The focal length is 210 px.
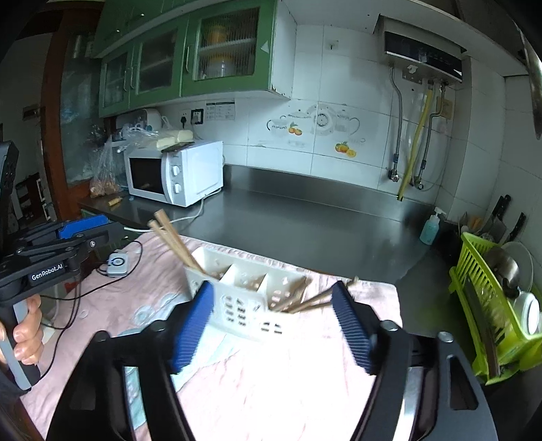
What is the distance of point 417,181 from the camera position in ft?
2.572

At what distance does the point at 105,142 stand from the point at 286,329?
1.510 m

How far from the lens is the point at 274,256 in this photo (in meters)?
0.606

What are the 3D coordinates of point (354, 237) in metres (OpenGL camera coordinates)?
(0.308, -0.061, -0.740)

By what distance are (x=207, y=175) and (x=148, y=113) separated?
0.549 m

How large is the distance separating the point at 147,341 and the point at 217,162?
989 millimetres

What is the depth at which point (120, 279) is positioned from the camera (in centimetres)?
43.6

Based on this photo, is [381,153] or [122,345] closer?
[122,345]

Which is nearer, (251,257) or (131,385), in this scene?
(131,385)

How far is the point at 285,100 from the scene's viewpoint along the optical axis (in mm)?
878

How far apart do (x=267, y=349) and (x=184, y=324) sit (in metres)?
0.317

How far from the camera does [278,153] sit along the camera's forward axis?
1.000 meters

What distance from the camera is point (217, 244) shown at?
25.18 inches

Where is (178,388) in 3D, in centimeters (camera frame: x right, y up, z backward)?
(-15.2, -27.1, -24.0)

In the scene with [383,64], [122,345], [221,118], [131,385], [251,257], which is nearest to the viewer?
[122,345]

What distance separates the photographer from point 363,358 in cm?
7.0

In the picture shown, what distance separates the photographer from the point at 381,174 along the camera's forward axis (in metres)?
0.881

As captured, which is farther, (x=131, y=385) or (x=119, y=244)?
(x=119, y=244)

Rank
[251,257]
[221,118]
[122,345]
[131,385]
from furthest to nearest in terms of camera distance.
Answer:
[221,118], [251,257], [131,385], [122,345]

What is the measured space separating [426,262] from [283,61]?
3.025ft

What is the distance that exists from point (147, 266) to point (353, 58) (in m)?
1.111

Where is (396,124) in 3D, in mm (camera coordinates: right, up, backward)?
(558, 432, -759)

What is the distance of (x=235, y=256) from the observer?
1.144 ft
